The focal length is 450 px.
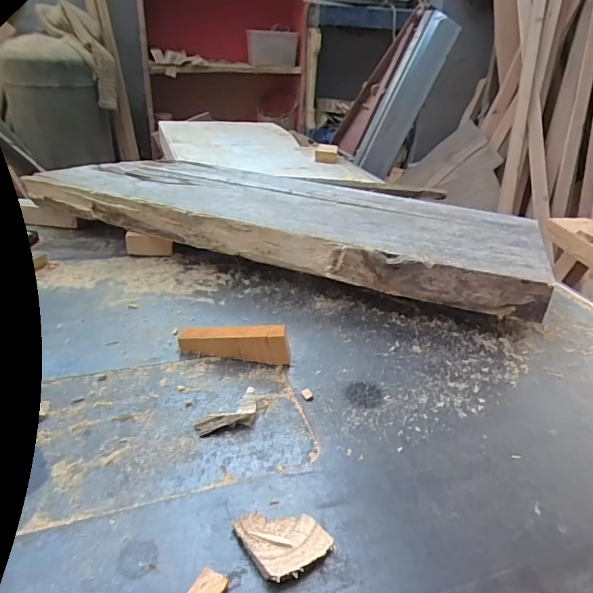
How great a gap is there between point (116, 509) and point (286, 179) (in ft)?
1.827

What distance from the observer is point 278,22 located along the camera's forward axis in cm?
225.3

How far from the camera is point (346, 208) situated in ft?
2.028

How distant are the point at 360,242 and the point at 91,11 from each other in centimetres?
197.5

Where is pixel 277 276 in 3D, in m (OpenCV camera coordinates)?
(-0.024, -0.025, 0.558)

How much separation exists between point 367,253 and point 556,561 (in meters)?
0.299

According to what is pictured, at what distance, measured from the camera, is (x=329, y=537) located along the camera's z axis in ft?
0.864

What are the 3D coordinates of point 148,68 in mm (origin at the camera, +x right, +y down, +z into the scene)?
(-725, -1117, 2187)

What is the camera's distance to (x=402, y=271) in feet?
1.506

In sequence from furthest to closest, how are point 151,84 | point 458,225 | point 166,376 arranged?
point 151,84 → point 458,225 → point 166,376

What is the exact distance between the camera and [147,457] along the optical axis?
31.1cm

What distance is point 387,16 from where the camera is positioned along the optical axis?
7.403ft

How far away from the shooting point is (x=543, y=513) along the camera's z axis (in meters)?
0.290

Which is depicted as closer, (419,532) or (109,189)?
(419,532)

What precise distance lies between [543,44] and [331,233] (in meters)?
2.051

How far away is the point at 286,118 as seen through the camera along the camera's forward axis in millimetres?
2388

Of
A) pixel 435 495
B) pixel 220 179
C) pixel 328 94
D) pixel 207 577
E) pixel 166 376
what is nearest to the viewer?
pixel 207 577

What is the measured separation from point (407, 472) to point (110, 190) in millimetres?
500

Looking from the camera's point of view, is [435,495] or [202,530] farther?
[435,495]

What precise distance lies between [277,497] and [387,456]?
0.286ft

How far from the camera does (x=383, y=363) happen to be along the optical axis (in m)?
0.419

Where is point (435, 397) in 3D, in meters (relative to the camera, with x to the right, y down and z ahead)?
(0.119, 0.086, 0.382)

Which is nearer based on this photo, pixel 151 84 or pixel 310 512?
pixel 310 512
